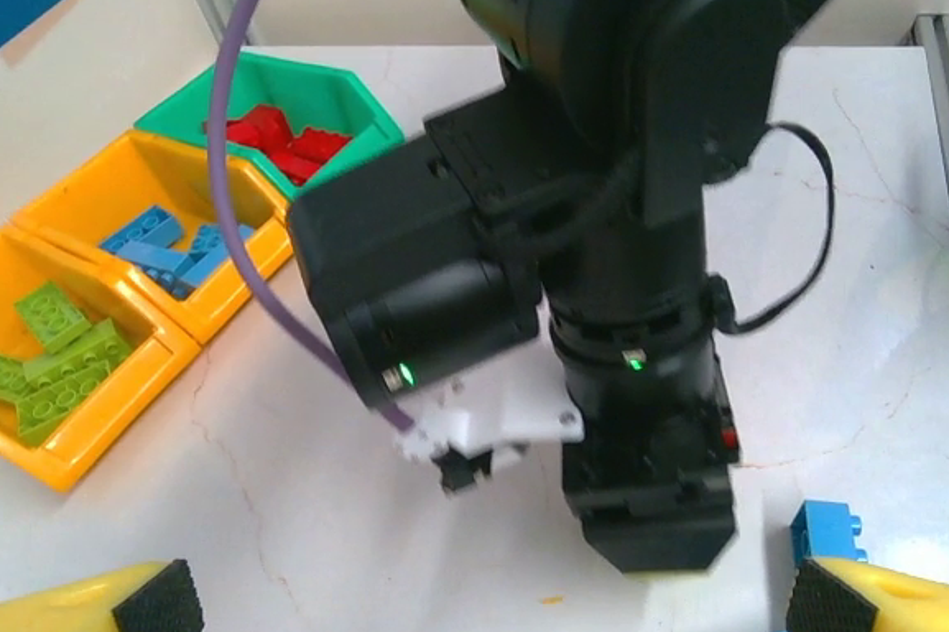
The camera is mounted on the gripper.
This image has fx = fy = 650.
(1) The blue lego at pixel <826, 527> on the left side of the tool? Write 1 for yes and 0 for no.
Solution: 0
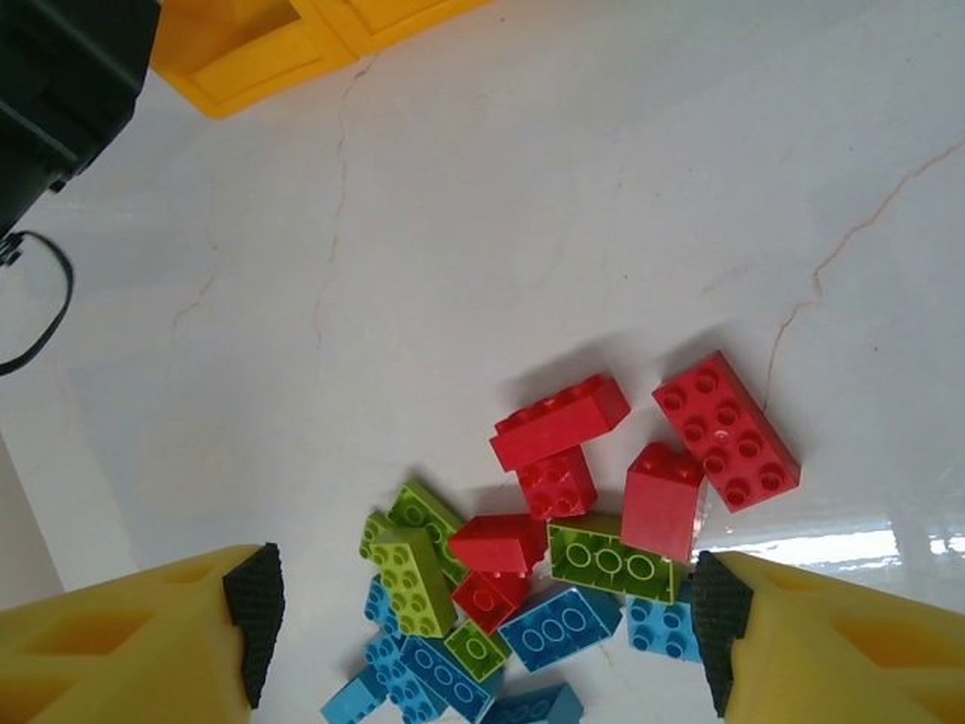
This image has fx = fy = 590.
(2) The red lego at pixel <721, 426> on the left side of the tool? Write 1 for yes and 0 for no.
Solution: 0
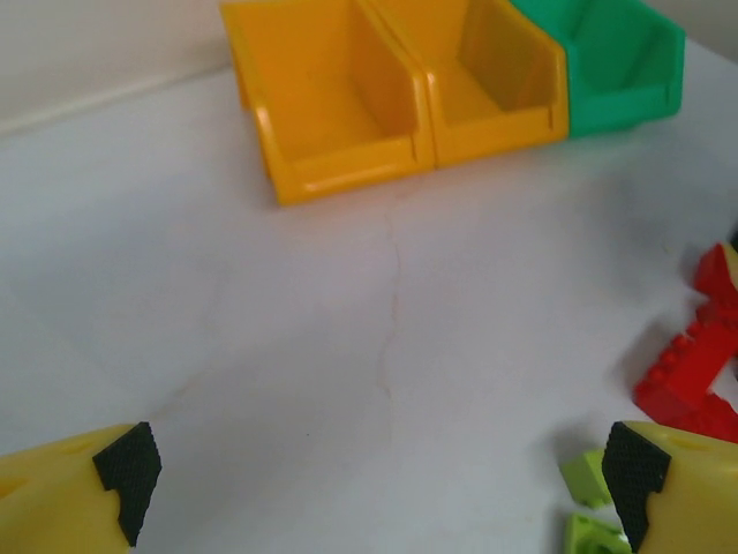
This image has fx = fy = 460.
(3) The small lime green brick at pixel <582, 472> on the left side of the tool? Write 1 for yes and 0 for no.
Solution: 0
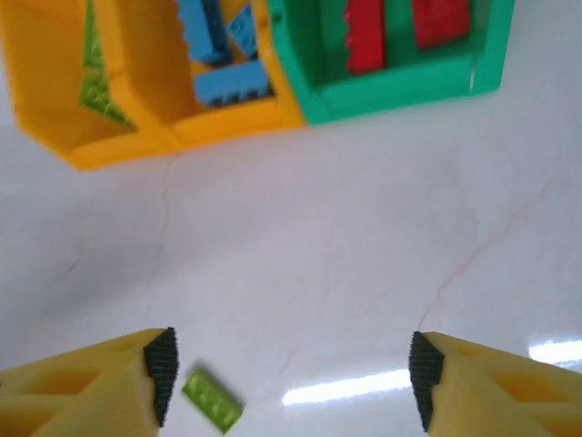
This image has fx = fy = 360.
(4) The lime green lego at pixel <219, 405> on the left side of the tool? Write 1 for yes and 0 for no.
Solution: 1
